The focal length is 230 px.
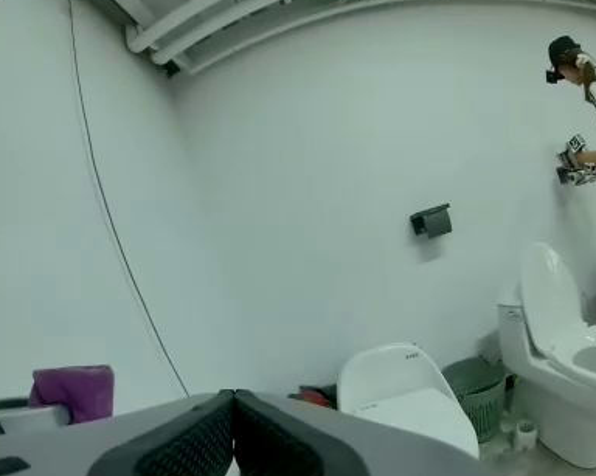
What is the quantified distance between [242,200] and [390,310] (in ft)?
3.32

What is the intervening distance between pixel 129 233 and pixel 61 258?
11.25 inches

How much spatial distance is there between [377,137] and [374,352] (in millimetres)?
1100

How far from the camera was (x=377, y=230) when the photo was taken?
1.27 metres

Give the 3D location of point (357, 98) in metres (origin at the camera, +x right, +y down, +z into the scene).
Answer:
(0.380, -0.819, 1.353)

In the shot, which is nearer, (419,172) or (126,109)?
(126,109)

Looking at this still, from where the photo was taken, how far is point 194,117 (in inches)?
56.95

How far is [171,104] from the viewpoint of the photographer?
1.44 metres

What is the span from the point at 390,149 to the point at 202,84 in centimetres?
131.7

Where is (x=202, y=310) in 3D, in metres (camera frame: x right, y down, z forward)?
(-0.413, 0.322, 0.941)

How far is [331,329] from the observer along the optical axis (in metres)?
1.23

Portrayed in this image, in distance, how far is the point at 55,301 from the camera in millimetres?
330

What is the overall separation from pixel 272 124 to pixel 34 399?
1540 millimetres

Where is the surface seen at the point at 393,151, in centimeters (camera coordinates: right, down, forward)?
(53.3, -47.6, 130.3)

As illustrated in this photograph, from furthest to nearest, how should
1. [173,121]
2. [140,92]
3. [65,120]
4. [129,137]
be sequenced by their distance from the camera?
[173,121] → [140,92] → [129,137] → [65,120]

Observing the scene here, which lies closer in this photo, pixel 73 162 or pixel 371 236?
pixel 73 162

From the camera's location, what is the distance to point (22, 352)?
0.21 m

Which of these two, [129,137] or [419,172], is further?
[419,172]

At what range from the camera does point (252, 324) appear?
1264 mm

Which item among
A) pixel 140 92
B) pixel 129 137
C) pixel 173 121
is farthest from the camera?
pixel 173 121

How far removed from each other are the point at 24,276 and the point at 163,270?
1.675 ft

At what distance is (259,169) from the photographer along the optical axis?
4.460 feet

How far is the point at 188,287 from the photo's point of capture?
905 millimetres
